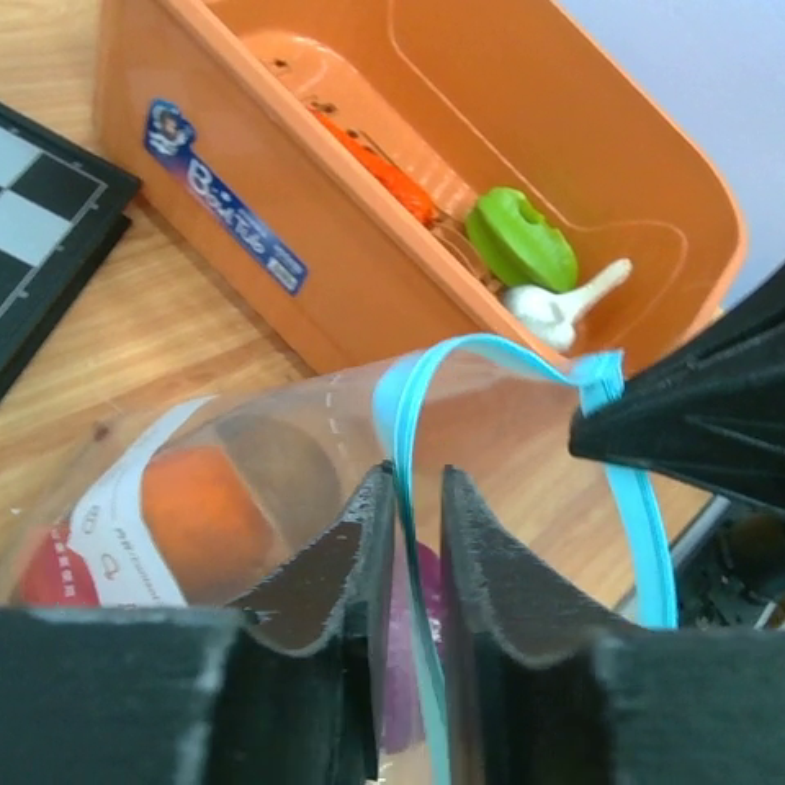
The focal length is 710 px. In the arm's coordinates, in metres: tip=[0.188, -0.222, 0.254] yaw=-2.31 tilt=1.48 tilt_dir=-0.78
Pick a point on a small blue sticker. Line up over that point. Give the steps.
Small blue sticker: pixel (169, 138)
Going straight down, the gripper lands at: (189, 690)
Gap right in the image ≈ -0.075 m
Gap up in the image ≈ 0.250 m
Image right, in the arm's axes = (cos(yaw), sin(yaw)) = (cos(-2.31), sin(-2.31)) = (-0.674, -0.739)
Image up, in the arm's axes = (-sin(yaw), cos(yaw)) = (0.739, -0.674)
Move = gap right × image right + gap up × image up = -0.075 × (-0.674, -0.739) + 0.250 × (0.739, -0.674) = (0.235, -0.113) m
Goal = tip + move = (0.188, -0.222) + (0.235, -0.113) = (0.423, -0.335) m
Length of the move = √(0.235² + (-0.113)²) = 0.261 m
Already lined up (within 0.02 m)? 0.261 ≥ 0.02, so no
